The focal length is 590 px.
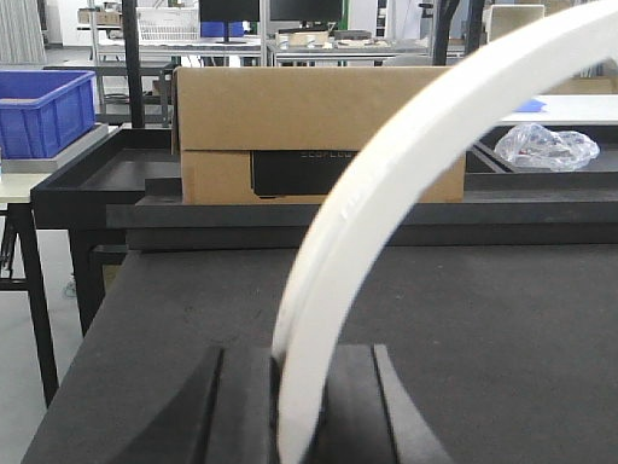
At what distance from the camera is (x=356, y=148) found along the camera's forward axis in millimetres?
931

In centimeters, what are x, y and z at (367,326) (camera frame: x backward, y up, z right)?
(-75.3, -11.8, 7.3)

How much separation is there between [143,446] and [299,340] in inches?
1.00

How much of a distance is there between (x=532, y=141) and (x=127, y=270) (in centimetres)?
126.7

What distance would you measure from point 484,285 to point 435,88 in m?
0.809

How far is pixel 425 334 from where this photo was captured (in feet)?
2.430

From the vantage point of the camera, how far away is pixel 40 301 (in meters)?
1.426

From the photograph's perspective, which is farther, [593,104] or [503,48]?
[593,104]

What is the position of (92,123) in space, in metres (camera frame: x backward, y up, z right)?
(-1.717, 0.315, -0.630)

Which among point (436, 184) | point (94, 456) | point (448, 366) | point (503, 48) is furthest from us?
point (436, 184)

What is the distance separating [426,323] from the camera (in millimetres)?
762

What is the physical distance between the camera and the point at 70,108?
157.7 cm

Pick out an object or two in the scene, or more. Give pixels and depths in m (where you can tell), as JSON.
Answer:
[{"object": "crumpled clear bag", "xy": [547, 145]}, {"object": "PVC pipe", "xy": [396, 157], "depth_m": 0.085}, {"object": "blue bin", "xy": [4, 109], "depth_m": 1.392}, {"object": "cardboard box", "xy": [324, 121], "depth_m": 0.915}]

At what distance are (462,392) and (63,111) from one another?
1294 millimetres

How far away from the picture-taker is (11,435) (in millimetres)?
1549

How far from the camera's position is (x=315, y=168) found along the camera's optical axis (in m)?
0.940

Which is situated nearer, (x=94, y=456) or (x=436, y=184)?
(x=94, y=456)

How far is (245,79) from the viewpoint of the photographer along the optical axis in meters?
0.887
